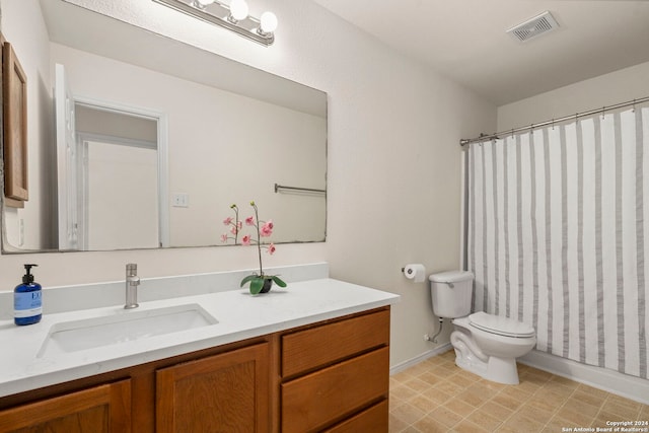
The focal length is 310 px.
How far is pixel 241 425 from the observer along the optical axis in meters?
0.95

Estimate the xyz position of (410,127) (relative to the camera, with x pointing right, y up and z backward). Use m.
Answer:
(0.65, 0.67, -2.35)

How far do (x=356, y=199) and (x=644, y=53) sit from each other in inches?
92.5

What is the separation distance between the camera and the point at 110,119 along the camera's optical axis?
121 cm

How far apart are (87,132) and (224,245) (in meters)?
0.69

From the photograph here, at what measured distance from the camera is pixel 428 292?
2.53m

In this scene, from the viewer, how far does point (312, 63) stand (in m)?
1.80

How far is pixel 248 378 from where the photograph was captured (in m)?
0.96

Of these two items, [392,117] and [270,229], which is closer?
[270,229]

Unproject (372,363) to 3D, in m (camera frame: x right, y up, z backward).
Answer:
(0.20, -0.61, -1.29)

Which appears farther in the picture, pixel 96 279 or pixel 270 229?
pixel 270 229

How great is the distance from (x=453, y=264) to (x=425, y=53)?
1730mm

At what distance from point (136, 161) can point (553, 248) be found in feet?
8.81

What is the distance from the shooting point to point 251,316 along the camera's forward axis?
1.07 metres

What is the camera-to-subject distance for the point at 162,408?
2.65ft

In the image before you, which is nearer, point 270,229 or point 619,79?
point 270,229

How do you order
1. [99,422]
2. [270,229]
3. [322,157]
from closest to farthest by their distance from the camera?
[99,422], [270,229], [322,157]

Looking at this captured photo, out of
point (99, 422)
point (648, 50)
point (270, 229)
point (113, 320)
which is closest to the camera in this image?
point (99, 422)

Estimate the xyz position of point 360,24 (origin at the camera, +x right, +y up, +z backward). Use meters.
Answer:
(0.23, 1.22, -1.98)

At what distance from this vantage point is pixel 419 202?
8.00ft

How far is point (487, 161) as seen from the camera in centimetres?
267

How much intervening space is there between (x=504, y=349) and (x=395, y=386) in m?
0.76

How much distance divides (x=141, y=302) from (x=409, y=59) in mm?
2311
